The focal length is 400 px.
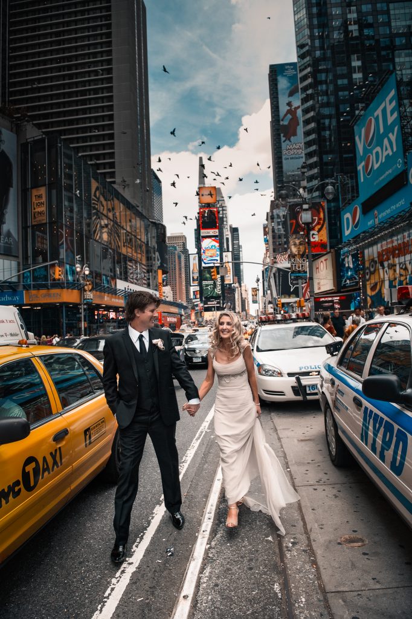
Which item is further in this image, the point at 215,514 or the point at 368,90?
the point at 368,90

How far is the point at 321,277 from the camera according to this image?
1315 inches

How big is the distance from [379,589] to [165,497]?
166 centimetres

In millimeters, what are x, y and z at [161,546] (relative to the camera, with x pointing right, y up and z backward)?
(-341, -1817, -3068)

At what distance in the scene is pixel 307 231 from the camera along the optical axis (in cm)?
1791

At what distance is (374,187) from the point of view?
21.2 metres

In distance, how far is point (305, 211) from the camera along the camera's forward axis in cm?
1661

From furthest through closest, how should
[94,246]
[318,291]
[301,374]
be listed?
[94,246], [318,291], [301,374]

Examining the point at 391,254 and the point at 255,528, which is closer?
the point at 255,528

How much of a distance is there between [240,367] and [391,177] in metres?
19.0

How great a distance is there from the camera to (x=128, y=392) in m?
3.04

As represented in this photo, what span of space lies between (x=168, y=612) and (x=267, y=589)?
62 cm

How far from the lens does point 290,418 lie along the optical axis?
7027 millimetres

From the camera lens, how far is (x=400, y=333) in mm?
2910

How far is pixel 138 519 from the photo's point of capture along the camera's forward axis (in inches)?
139

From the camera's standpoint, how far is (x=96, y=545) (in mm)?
3133

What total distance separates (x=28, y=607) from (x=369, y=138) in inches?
970

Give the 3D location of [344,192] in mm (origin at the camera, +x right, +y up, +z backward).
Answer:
(23426, 19751, -67500)

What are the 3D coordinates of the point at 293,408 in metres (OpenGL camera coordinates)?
(1.71, -1.93, -7.82)

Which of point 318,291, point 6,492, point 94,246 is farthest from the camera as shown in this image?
point 94,246

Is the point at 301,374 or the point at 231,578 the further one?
the point at 301,374

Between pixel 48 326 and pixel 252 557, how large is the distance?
40353mm

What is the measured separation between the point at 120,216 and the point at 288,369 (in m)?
51.9
